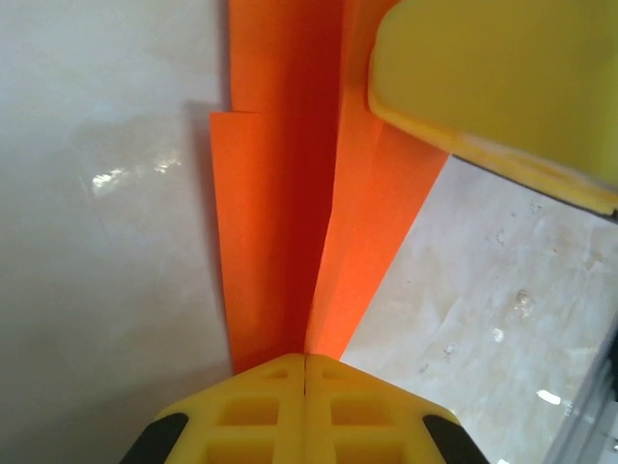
Question: 9 in — is pixel (464,318) closer than that to the camera? Reply YES or NO.
Answer: YES.

Question: Where in the image do you see the folded paper, and how far from the camera (in inches)?
Answer: (280,193), 3 in

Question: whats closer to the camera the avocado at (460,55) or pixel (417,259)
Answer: Not in this picture.

